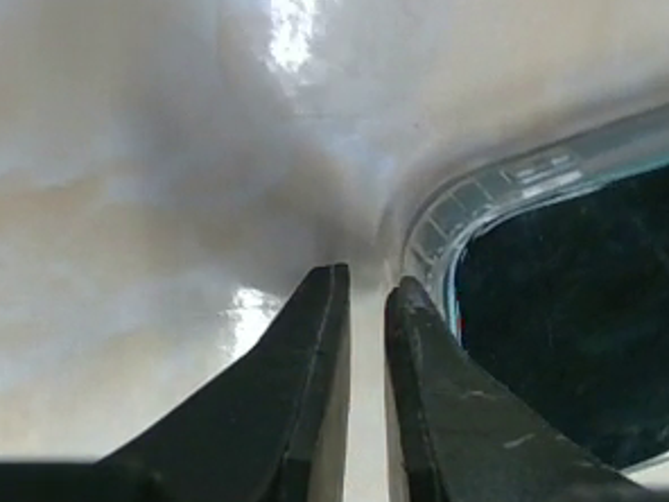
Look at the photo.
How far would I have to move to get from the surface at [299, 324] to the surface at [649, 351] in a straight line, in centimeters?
8.0 centimeters

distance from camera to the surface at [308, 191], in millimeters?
141 millimeters

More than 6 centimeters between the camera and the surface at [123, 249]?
Yes

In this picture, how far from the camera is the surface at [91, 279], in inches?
5.4 inches

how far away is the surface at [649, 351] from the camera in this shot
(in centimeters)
17.3 centimeters

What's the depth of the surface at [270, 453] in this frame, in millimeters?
83 millimeters

